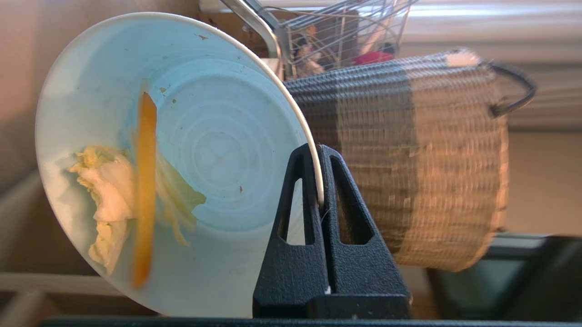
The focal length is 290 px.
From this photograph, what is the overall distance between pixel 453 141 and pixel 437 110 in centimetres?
5.7

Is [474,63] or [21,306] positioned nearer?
[21,306]

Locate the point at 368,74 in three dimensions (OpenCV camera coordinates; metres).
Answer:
(0.139, -0.165, 0.528)

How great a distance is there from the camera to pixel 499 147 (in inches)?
17.53

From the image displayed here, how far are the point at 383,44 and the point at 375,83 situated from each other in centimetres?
51.5

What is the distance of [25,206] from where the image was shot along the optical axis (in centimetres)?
41.5

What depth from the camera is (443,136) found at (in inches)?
18.30

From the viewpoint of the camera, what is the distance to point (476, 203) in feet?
1.494

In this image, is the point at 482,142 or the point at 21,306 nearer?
the point at 21,306

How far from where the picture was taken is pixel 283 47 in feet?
2.791

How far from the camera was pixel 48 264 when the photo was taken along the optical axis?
43.8cm

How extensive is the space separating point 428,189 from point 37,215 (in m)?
0.601

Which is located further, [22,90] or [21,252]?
[22,90]

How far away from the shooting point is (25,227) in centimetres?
41.2

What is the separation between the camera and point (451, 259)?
0.505 m

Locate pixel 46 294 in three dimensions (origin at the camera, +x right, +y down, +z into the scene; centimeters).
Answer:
(-24.1, 12.7, 28.4)

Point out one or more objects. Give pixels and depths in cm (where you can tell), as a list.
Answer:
- orange slice (145, 181)
- dish (218, 136)
- woven basket (409, 154): 47.1 cm
